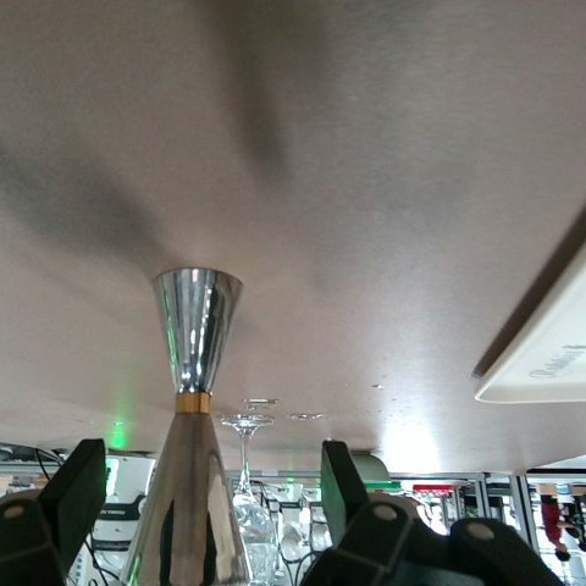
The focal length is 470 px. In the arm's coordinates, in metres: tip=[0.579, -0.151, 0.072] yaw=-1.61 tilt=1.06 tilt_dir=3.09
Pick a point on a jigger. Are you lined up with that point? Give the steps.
Jigger: pixel (195, 403)
Going straight down, the gripper lands at: (212, 469)
Offset right in the image: about -0.008 m
Offset up in the image: about -0.013 m (as if seen from straight overhead; perspective puts the point's pixel above the landing spot)
Image right, in the arm's axes = (cos(yaw), sin(yaw)) = (cos(-1.61), sin(-1.61)) = (-0.039, -0.999)
Image up, in the arm's axes = (-sin(yaw), cos(yaw)) = (0.999, -0.039)
Move = offset right * image right + offset up * image up = -0.008 * (-0.039, -0.999) + (-0.013) * (0.999, -0.039) = (-0.013, 0.008) m
New position = tip + move = (0.579, -0.151) + (-0.013, 0.008) = (0.566, -0.143) m
Length of the move = sqrt((-0.013)^2 + 0.008^2) = 0.015 m
Lined up (within 0.02 m)? 0.015 < 0.02, so yes
